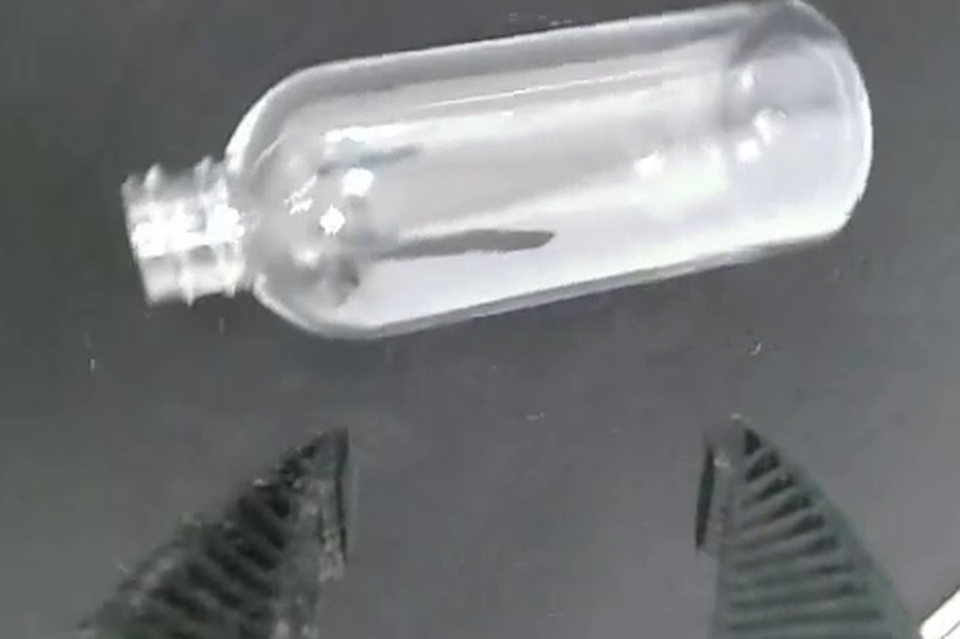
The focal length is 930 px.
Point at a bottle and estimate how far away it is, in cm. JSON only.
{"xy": [475, 132], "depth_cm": 15.7}
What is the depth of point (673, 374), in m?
0.204
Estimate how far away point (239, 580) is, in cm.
10.2
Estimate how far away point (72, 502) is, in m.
0.168
